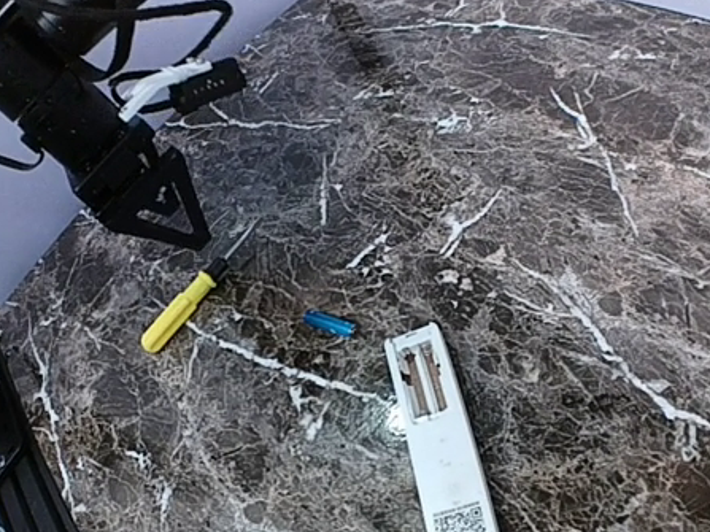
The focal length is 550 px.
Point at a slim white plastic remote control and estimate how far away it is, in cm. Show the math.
Position in the image: (445, 453)
Opposite edges: (410, 459), (475, 444)
Size in pixels = √((475 − 410)² + (459 − 444)²) = 67 px
Actual size ≈ 3.6 cm
Distance = focal length × actual size ÷ size in pixels = 550 × 3.6 ÷ 67 = 29.6 cm
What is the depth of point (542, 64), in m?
0.413
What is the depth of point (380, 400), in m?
0.338
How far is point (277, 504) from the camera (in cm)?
33.4
